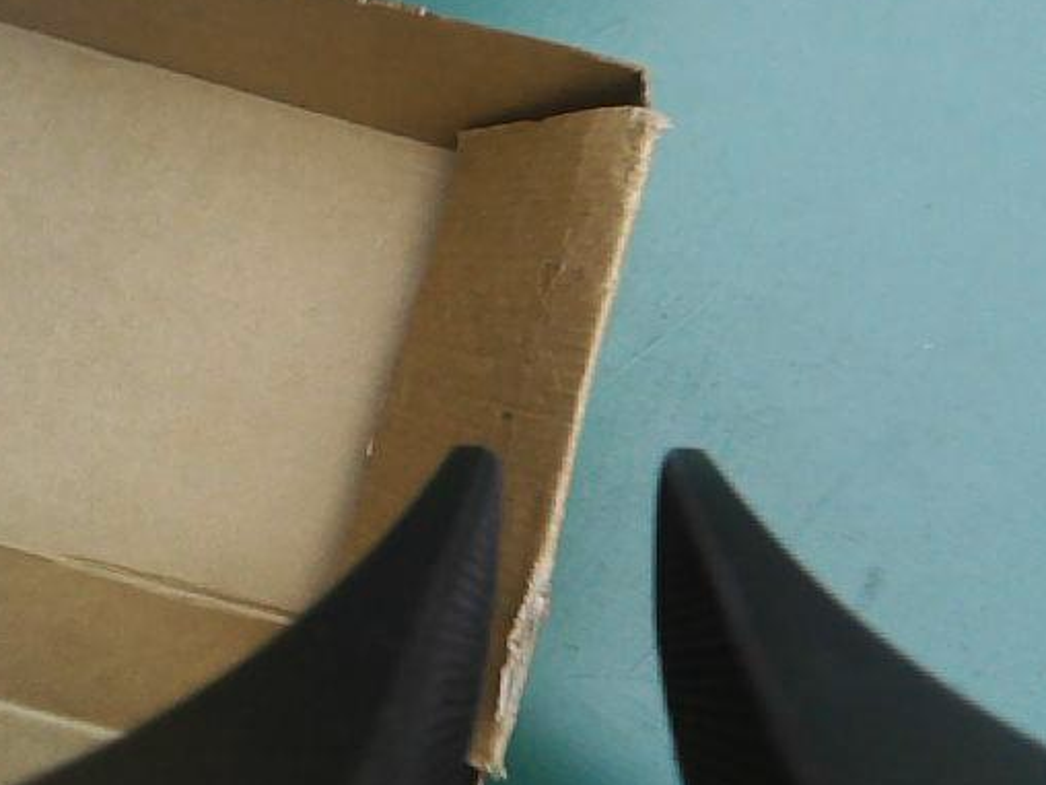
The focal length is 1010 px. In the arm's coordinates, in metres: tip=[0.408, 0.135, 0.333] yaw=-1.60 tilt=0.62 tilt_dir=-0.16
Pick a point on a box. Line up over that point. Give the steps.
Box: pixel (268, 233)
Where the gripper would land: (499, 513)
Offset right in the image ≈ -0.085 m
Offset up in the image ≈ 0.094 m
Image right, in the arm's axes = (cos(yaw), sin(yaw)) = (cos(-1.60), sin(-1.60)) = (-0.029, -1.000)
Image up, in the arm's axes = (-sin(yaw), cos(yaw)) = (1.000, -0.029)
Move = offset right × image right + offset up × image up = -0.085 × (-0.029, -1.000) + 0.094 × (1.000, -0.029) = (0.096, 0.082) m
New position = tip + move = (0.408, 0.135) + (0.096, 0.082) = (0.504, 0.217) m
Distance to move = √(0.096² + 0.082²) = 0.126 m
Lined up before moving (within 0.02 m)? 0.126 ≥ 0.02, so no
